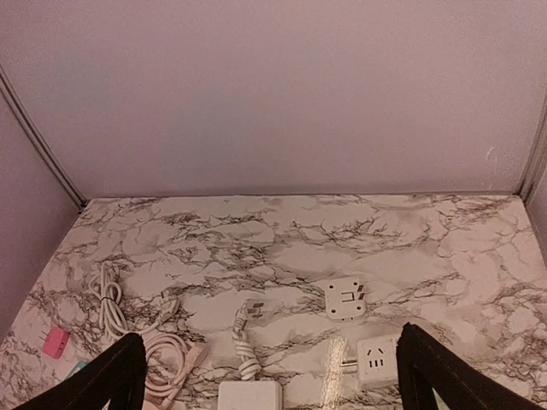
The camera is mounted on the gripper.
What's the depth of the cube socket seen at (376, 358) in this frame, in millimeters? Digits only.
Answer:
287
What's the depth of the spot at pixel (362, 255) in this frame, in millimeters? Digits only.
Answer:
458
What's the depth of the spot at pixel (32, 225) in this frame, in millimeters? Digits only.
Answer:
667
